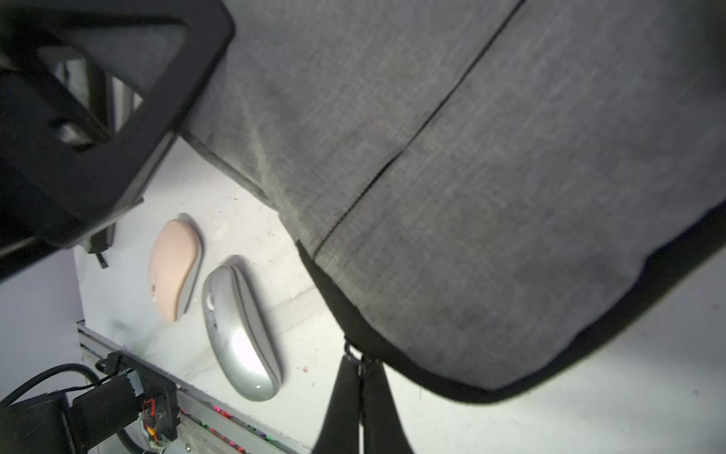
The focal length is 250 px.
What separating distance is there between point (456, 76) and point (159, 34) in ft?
0.355

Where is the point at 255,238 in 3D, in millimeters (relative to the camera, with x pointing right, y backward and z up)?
(-89, -218, -11)

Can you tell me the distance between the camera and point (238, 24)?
0.097 m

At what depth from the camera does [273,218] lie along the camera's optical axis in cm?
20.2

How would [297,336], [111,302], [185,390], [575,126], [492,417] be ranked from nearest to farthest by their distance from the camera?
[575,126]
[492,417]
[297,336]
[185,390]
[111,302]

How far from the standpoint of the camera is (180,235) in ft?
0.837

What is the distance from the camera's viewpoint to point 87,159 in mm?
81

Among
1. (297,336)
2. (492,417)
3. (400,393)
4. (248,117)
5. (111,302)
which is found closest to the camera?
(248,117)

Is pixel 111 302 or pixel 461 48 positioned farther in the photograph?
pixel 111 302

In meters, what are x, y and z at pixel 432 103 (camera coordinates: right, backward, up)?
(0.025, -0.085, 0.038)

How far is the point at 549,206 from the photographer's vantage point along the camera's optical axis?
78 mm

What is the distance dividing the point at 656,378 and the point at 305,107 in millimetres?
172

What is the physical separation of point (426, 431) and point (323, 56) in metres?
0.195

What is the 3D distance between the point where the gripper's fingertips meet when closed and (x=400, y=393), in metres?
0.088

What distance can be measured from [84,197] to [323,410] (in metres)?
0.194

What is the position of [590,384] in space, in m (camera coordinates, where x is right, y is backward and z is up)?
(0.103, -0.113, -0.067)

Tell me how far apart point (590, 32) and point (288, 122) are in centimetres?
9.7

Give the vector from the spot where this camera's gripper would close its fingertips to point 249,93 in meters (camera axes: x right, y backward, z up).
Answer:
(-0.042, -0.001, 0.097)

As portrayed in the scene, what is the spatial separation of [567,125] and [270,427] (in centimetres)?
29.5

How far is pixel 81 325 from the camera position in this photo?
1.781 ft

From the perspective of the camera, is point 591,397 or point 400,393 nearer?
point 591,397

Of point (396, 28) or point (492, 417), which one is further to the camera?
point (492, 417)

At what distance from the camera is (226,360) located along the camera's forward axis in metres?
0.212

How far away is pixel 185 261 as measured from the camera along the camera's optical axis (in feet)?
0.811

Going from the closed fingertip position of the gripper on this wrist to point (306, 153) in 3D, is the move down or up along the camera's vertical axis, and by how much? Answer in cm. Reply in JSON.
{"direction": "up", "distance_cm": 7.6}

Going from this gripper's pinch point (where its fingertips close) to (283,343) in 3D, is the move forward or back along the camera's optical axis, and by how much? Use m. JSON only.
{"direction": "forward", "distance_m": 0.118}

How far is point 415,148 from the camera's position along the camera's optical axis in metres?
0.088
